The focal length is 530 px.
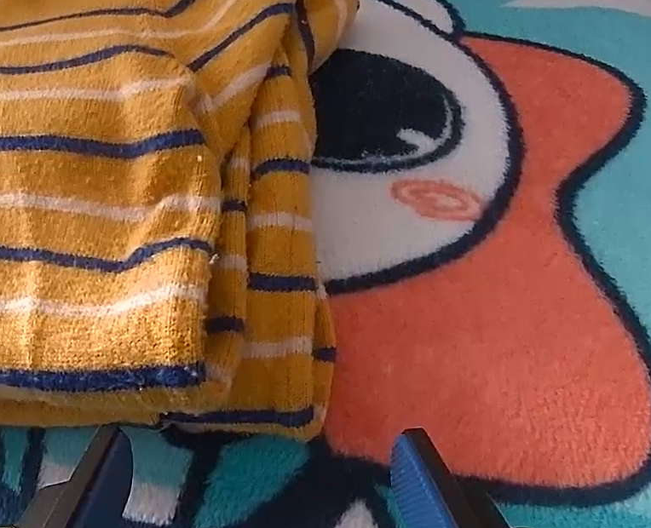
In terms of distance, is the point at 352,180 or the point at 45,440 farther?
the point at 352,180

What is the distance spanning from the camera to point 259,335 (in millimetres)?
157

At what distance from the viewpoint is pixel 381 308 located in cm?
19.4

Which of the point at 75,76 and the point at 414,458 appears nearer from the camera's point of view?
the point at 414,458

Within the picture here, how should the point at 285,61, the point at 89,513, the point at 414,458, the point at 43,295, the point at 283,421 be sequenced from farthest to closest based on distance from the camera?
the point at 285,61
the point at 283,421
the point at 43,295
the point at 414,458
the point at 89,513

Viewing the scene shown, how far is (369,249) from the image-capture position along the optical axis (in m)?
0.207

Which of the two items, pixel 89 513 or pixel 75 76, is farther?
pixel 75 76

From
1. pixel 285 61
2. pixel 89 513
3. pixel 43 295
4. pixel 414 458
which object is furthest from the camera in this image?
pixel 285 61

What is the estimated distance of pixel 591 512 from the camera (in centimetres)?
15.5

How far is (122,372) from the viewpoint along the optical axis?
0.115 meters

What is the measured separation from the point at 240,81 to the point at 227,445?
128 millimetres

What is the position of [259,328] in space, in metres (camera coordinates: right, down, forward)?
(-0.020, 0.019, 0.157)

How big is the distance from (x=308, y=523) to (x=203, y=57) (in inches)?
6.70

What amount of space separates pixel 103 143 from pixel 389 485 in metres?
0.148

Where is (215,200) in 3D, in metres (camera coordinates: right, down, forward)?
(-0.033, -0.019, 0.155)

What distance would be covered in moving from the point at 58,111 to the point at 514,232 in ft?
0.601

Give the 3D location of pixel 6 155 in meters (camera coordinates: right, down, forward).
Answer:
(-0.109, -0.040, 0.154)

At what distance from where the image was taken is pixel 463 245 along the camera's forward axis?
0.209 metres

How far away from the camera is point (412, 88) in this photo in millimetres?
255

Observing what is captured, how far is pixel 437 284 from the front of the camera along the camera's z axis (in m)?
0.200

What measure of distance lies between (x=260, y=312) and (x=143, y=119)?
0.072 meters

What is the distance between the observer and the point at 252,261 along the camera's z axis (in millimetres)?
161
